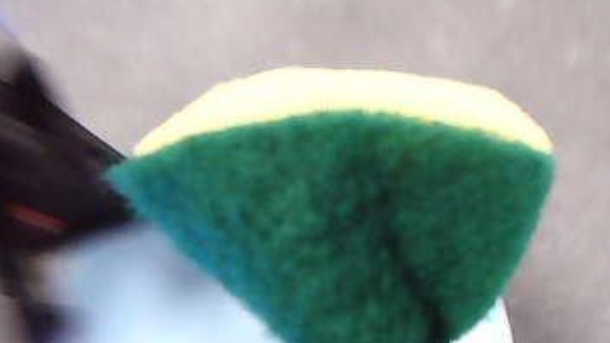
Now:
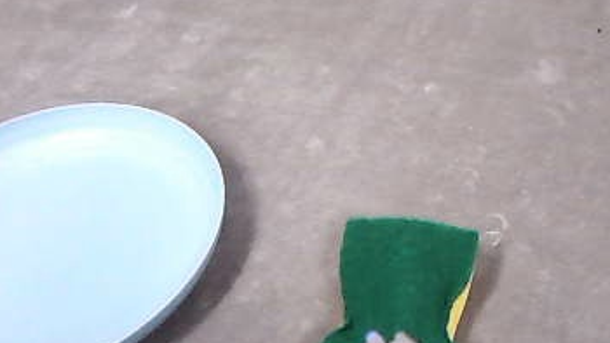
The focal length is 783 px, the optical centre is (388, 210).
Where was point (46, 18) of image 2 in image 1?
hidden
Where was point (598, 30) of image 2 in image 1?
out of view
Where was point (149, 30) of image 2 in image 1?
hidden
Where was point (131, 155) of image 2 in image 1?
hidden
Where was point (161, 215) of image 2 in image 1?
out of view
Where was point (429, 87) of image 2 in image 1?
out of view
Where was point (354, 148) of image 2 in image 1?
out of view
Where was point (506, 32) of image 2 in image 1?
out of view
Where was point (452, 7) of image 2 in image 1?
out of view
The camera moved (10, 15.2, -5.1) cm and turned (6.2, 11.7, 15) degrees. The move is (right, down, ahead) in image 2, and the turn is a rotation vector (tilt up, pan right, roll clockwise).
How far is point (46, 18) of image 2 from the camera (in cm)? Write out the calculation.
In image 1: hidden, so can't triangulate
Depth by eye: about 60.3 cm
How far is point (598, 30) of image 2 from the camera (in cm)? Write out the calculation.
In image 1: out of view, so can't triangulate
Depth by eye: about 53.2 cm
